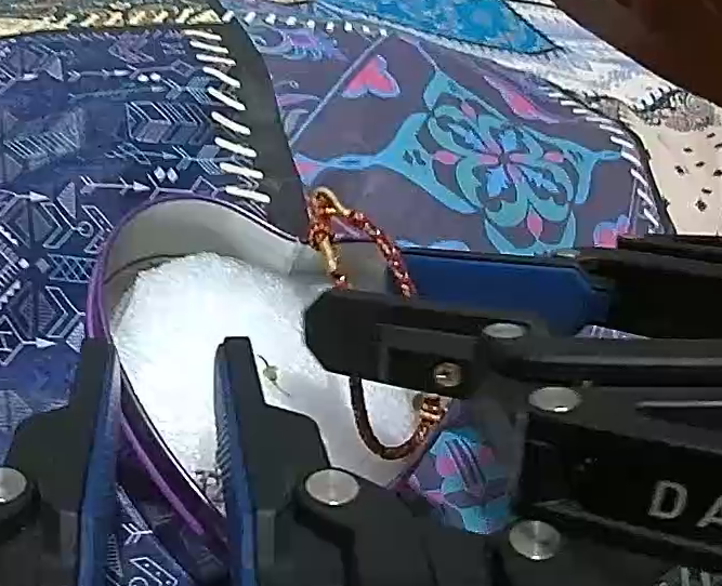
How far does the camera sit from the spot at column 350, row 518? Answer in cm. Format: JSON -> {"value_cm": 7.9}
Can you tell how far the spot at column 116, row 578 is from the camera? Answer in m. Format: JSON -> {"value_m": 0.141}
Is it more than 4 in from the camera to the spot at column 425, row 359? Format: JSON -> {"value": true}
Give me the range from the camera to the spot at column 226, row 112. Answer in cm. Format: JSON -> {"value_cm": 22.9}
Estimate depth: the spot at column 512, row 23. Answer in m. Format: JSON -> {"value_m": 0.544}
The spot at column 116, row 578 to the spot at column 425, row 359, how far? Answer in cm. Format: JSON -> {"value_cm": 8.8}
